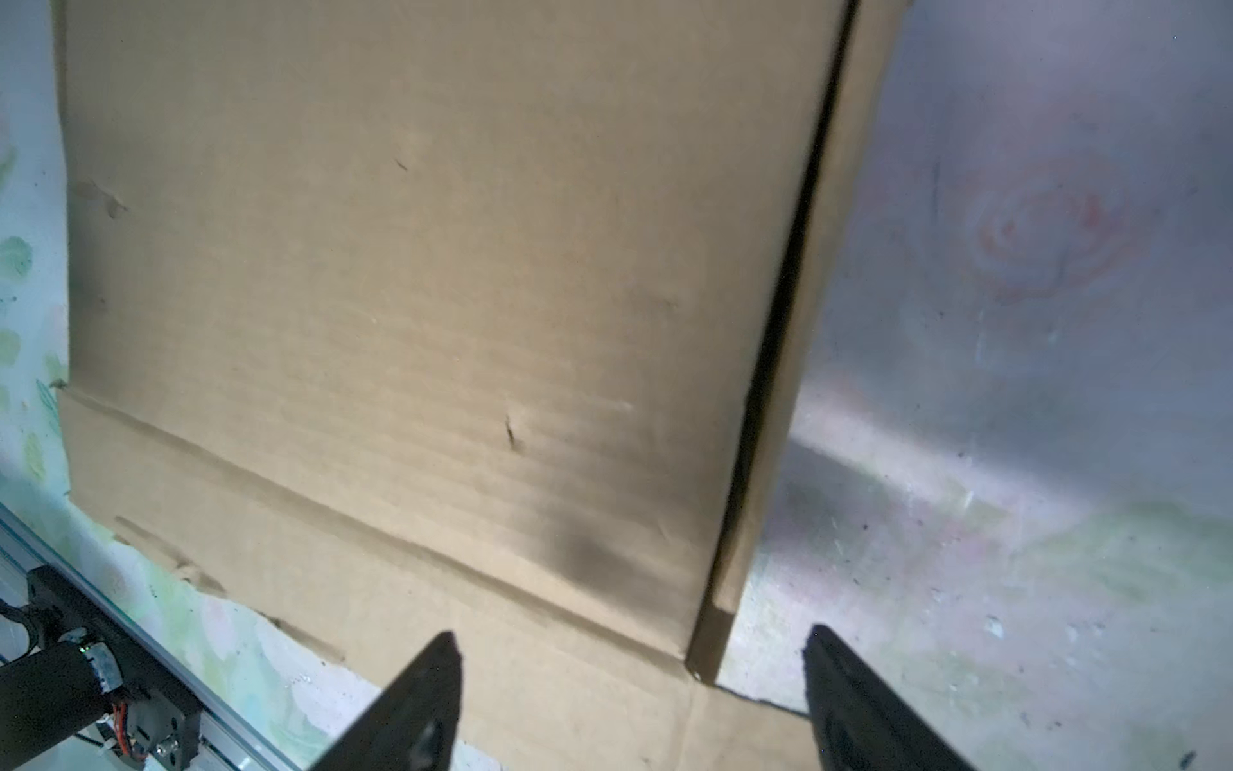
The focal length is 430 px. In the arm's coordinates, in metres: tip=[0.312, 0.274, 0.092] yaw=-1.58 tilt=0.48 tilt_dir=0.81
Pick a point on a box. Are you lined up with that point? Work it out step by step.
Box: pixel (434, 267)
Where the gripper would land: (647, 603)
Error right in the image ≈ -0.061 m
Error up in the image ≈ 0.080 m
Image right, in the arm's axes = (cos(yaw), sin(yaw)) = (cos(-1.58), sin(-1.58)) = (-0.009, -1.000)
Image up, in the arm's axes = (-sin(yaw), cos(yaw)) = (1.000, -0.009)
Move = error right × image right + error up × image up = -0.061 × (-0.009, -1.000) + 0.080 × (1.000, -0.009) = (0.081, 0.060) m
New position = tip + move = (0.312, 0.274) + (0.081, 0.060) = (0.393, 0.334) m
Length of the move = √(0.081² + 0.060²) = 0.101 m
Lined up (within 0.02 m)? 0.101 ≥ 0.02, so no
